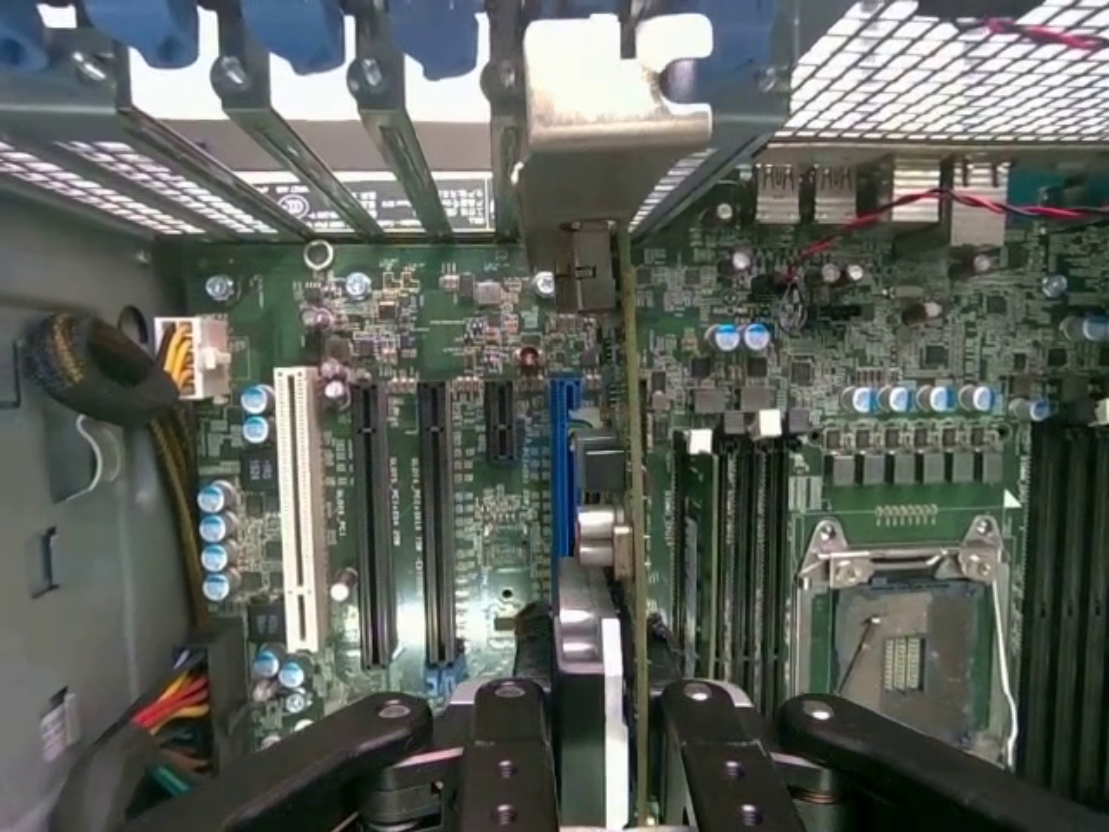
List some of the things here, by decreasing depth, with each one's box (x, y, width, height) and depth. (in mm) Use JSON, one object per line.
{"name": "black expansion slot", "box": [1017, 423, 92, 386], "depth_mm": 238}
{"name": "green motherboard", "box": [178, 189, 931, 574], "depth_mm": 219}
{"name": "blue capacitor", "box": [958, 385, 40, 28], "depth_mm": 219}
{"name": "blue capacitor", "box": [917, 385, 40, 28], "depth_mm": 218}
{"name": "blue capacitor", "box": [879, 385, 32, 29], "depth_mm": 217}
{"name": "blue capacitor", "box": [840, 387, 37, 27], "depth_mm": 216}
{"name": "blue expansion slot", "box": [549, 376, 33, 203], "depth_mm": 213}
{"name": "blue capacitor", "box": [742, 322, 29, 30], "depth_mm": 211}
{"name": "blue capacitor", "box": [251, 645, 35, 34], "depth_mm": 210}
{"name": "black expansion slot", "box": [483, 380, 37, 86], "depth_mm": 210}
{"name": "black memory slot", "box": [418, 381, 39, 285], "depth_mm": 210}
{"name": "black memory slot", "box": [352, 383, 45, 286], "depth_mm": 208}
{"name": "blue capacitor", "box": [203, 570, 34, 33], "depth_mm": 206}
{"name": "blue capacitor", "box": [201, 541, 35, 31], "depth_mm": 205}
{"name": "blue capacitor", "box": [198, 480, 39, 33], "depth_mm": 204}
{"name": "blue capacitor", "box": [243, 416, 29, 29], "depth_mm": 204}
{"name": "blue capacitor", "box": [239, 385, 37, 31], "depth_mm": 204}
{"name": "white expansion slot", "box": [274, 367, 55, 285], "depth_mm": 200}
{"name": "white power connector", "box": [154, 315, 78, 85], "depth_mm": 193}
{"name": "black cable bundle", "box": [23, 314, 185, 312], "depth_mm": 149}

